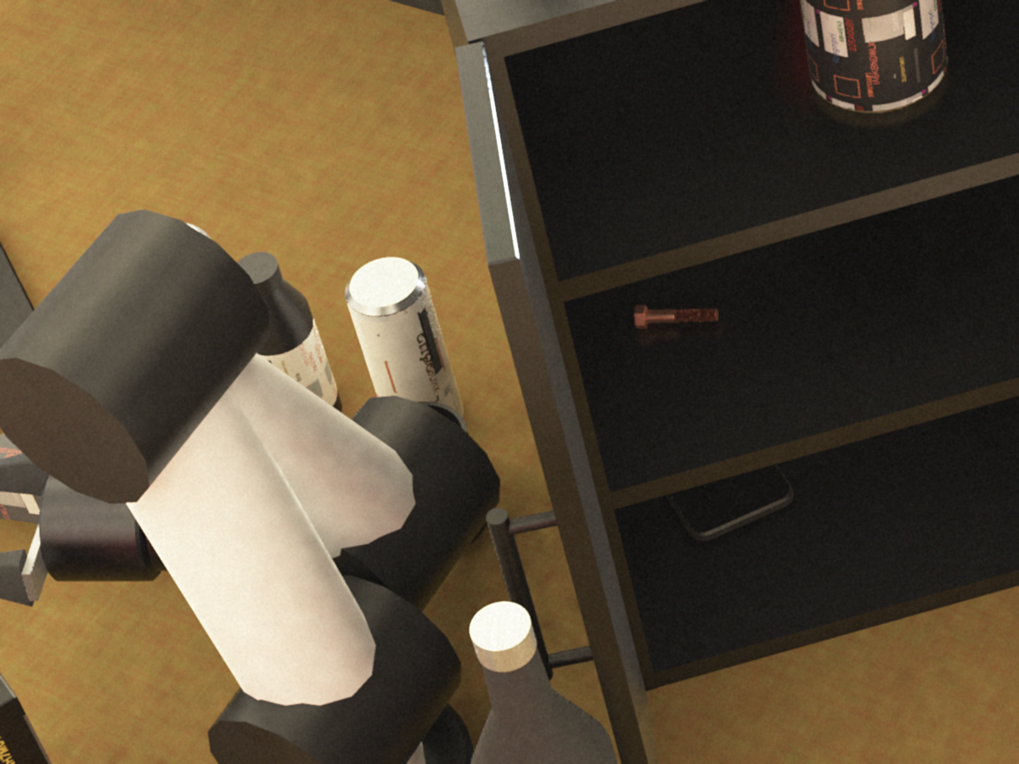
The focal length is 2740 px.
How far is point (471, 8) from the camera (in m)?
1.32
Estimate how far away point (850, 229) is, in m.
1.65
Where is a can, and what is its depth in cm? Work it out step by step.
Location: (401, 333)
Opposite edges: (364, 354), (441, 332)
Span in the image = √((441 - 364)² + (354 - 332)²) = 80 px
Real span ≈ 5.3 cm
Depth = focal length · real span / span in the image = 2740 · 5.3 / 80 = 181.5 cm
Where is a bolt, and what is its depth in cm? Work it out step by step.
Location: (672, 316)
Opposite edges: (633, 316), (717, 316)
Span in the image = 717 - 633 = 84 px
Real span ≈ 4.9 cm
Depth = focal length · real span / span in the image = 2740 · 4.9 / 84 = 159.8 cm
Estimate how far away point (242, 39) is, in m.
2.19
